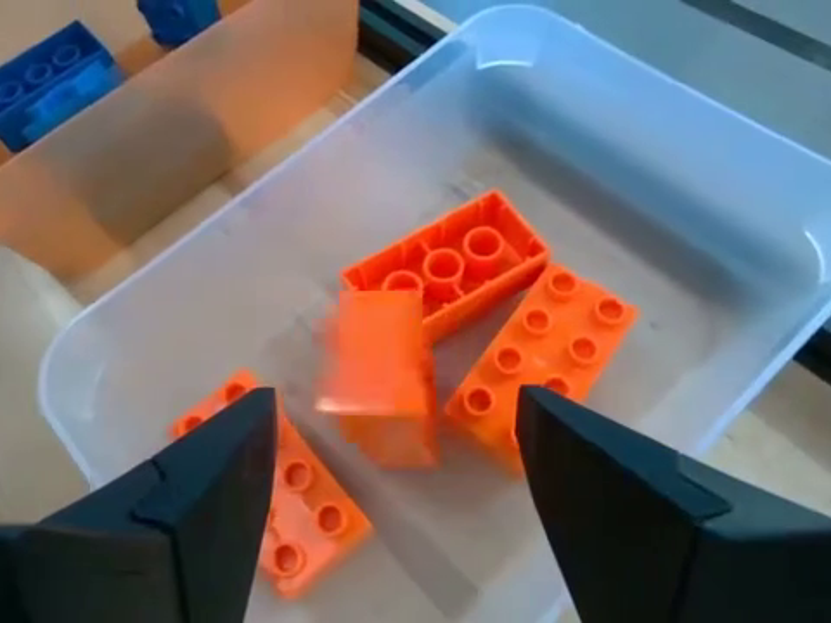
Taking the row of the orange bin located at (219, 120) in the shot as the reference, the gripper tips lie below it.
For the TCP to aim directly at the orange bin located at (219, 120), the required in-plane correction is 63 millimetres to the left and 49 millimetres up.
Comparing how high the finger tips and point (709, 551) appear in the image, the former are higher.
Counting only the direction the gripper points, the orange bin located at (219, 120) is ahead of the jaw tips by 138 millimetres.
